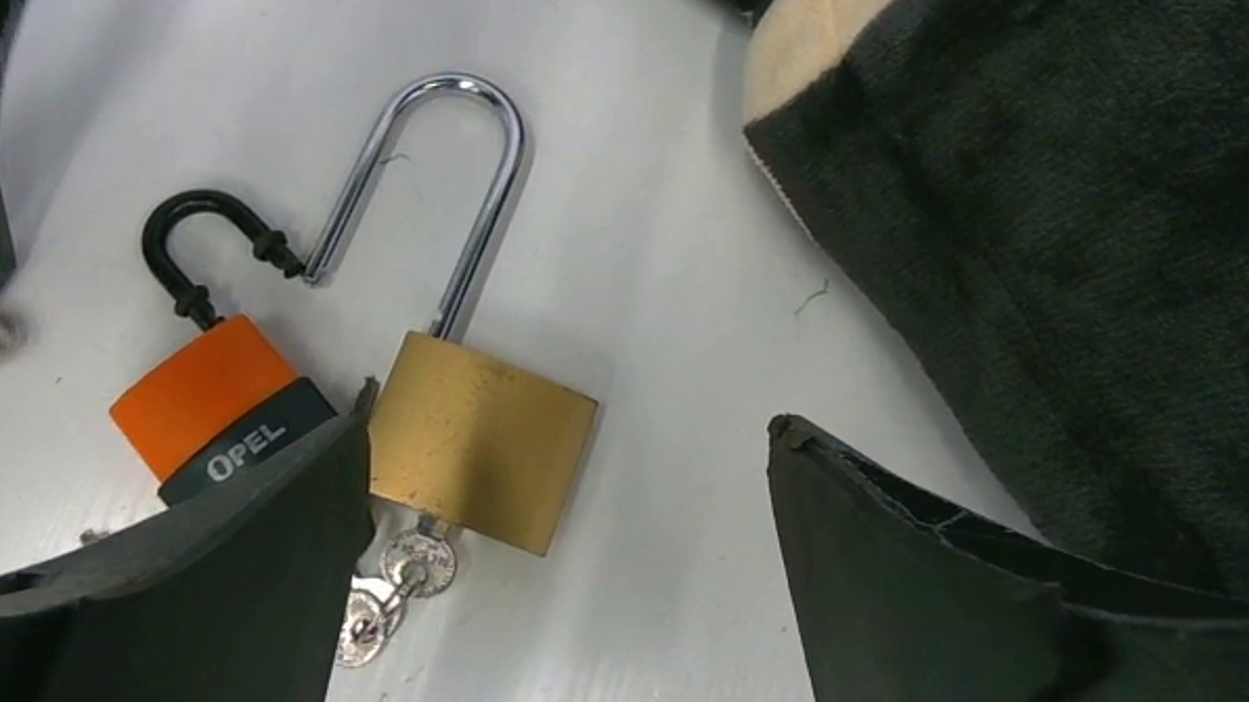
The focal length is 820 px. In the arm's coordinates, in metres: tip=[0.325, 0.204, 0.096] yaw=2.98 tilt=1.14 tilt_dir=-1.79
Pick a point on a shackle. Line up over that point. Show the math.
Shackle: pixel (445, 84)
Going straight down, the gripper lands at: (533, 465)
Gap right in the picture ≈ -0.028 m
Gap up in the picture ≈ 0.117 m
Picture right, in the arm's axes = (cos(yaw), sin(yaw)) = (cos(2.98), sin(2.98)) = (-0.987, 0.161)
Picture up, in the arm's axes = (-sin(yaw), cos(yaw)) = (-0.161, -0.987)
Move = gap right * picture right + gap up * picture up = -0.028 * (-0.987, 0.161) + 0.117 * (-0.161, -0.987) = (0.009, -0.120) m
Target = tip + move = (0.325, 0.204) + (0.009, -0.120) = (0.334, 0.084) m
Length of the move = sqrt(0.009^2 + (-0.120)^2) = 0.120 m
Already lined up (within 0.02 m)? 0.120 >= 0.02, so no
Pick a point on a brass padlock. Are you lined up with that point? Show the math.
Brass padlock: pixel (478, 439)
Going straight down, the gripper lands at: (533, 465)
Gap right in the picture ≈ -0.015 m
Gap up in the picture ≈ 0.007 m
Picture right, in the arm's axes = (cos(yaw), sin(yaw)) = (cos(2.98), sin(2.98)) = (-0.987, 0.161)
Picture up, in the arm's axes = (-sin(yaw), cos(yaw)) = (-0.161, -0.987)
Move = gap right * picture right + gap up * picture up = -0.015 * (-0.987, 0.161) + 0.007 * (-0.161, -0.987) = (0.014, -0.009) m
Target = tip + move = (0.325, 0.204) + (0.014, -0.009) = (0.339, 0.195) m
Length of the move = sqrt(0.014^2 + (-0.009)^2) = 0.017 m
Lined up (within 0.02 m)? 0.017 < 0.02, so yes
